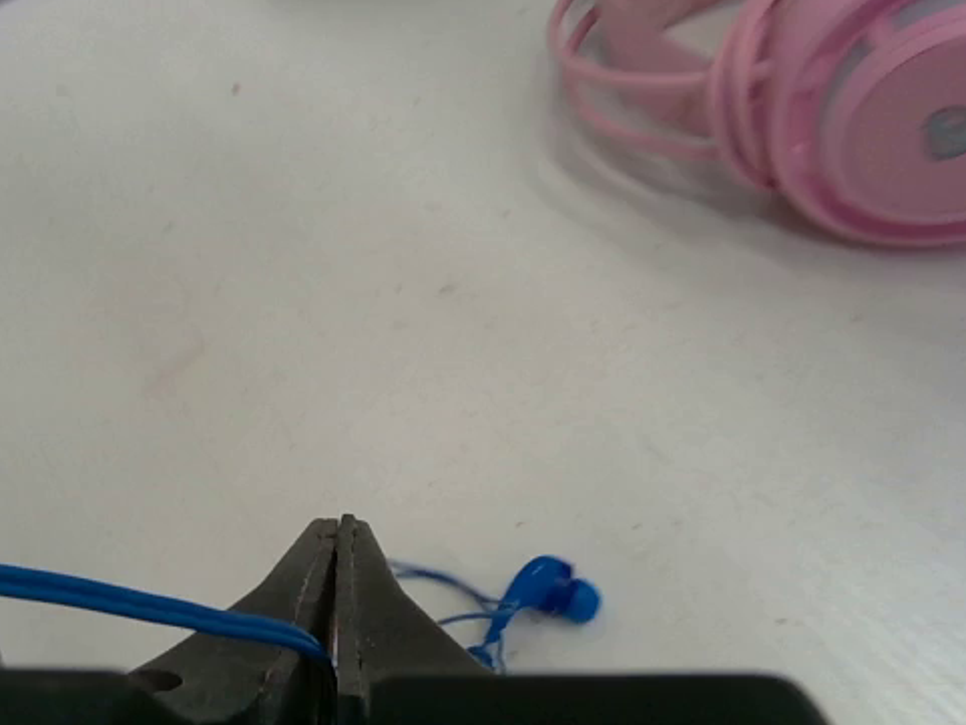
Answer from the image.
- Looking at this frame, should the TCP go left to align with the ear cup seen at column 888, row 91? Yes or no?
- no
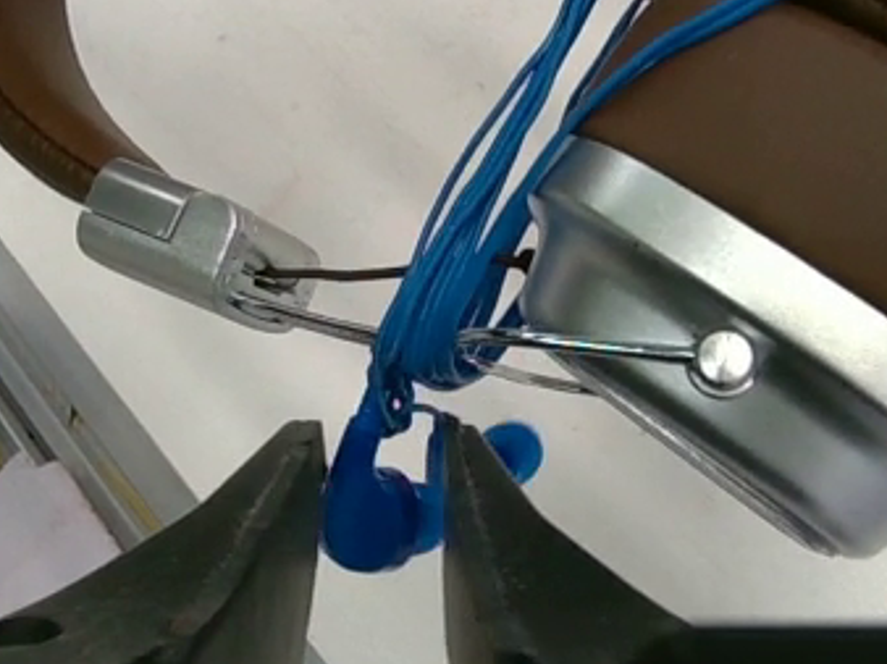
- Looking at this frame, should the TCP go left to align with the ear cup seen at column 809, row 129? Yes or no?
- no
